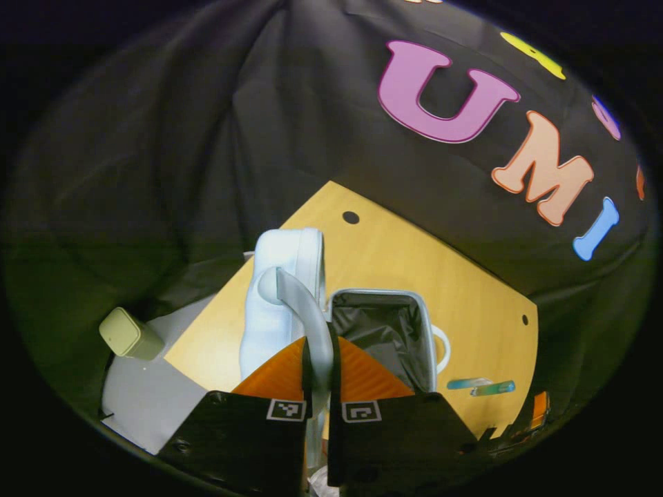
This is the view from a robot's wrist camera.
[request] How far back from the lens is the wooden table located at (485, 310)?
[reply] 59.0 cm
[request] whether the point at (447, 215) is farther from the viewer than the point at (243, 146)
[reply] nope
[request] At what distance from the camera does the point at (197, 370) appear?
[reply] 30.4 cm
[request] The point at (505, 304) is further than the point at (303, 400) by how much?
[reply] 56.0 cm
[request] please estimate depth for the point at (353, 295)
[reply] 45.3 cm
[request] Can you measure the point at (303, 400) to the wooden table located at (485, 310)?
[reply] 76.6 cm
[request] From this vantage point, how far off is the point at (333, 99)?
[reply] 47.0 cm
